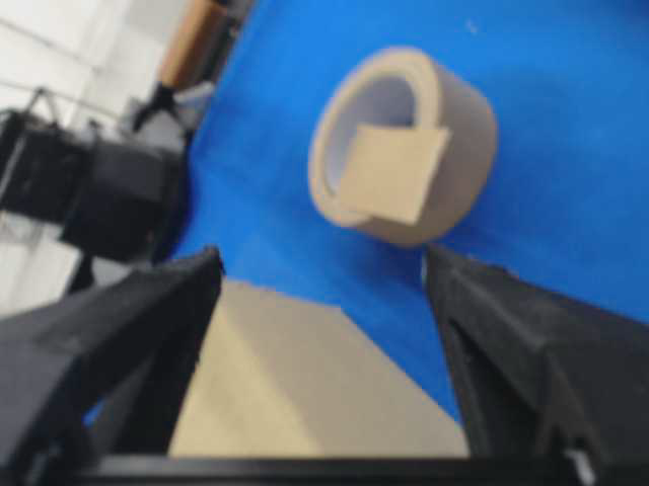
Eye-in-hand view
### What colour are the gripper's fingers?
Black or dark grey.

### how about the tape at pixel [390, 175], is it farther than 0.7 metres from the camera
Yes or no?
no

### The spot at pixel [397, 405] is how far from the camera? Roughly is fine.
It's roughly 0.28 metres from the lens.

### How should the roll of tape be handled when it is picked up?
It should be gripped gently but firmly across its outer sides, so that it does not slip or roll away.

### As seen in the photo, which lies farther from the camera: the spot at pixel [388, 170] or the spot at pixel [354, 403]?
It's the spot at pixel [388, 170].

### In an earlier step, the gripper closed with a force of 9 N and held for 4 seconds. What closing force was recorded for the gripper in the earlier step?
The recorded closing force was 9 N.

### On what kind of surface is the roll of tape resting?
The roll of tape is resting on a plain blue surface.

